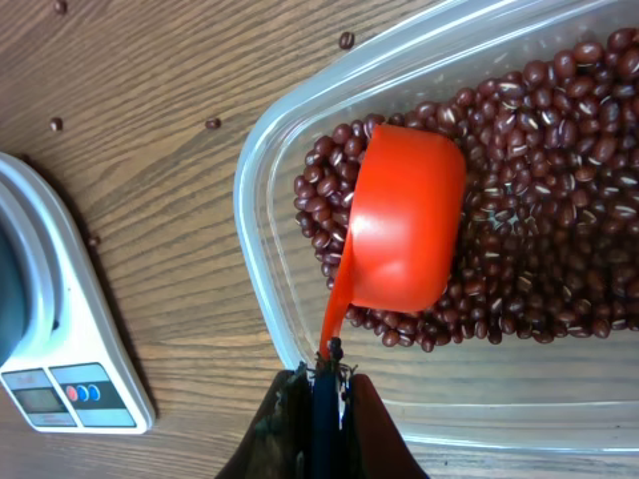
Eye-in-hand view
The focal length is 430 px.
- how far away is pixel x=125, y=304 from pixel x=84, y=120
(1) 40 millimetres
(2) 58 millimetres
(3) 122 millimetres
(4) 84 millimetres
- (3) 122 millimetres
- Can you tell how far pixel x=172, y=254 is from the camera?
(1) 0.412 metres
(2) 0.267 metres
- (2) 0.267 metres
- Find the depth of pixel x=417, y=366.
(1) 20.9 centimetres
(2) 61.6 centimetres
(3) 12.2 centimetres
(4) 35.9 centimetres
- (1) 20.9 centimetres
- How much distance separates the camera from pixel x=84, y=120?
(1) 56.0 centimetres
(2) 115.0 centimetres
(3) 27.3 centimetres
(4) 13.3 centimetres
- (3) 27.3 centimetres
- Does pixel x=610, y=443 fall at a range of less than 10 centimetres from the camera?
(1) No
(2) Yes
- (1) No
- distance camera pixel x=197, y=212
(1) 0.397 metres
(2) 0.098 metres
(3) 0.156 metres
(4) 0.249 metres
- (4) 0.249 metres
